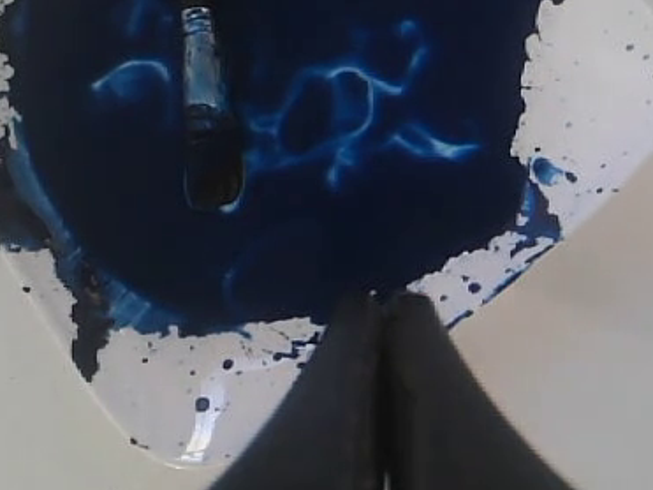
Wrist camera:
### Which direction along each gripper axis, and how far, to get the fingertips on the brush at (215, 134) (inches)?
In gripper coordinates, the offset from the fingertips to the brush at (215, 134) is 2.4 inches to the left, 1.8 inches down and 8.0 inches forward.

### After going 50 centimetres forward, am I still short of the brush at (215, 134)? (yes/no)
No

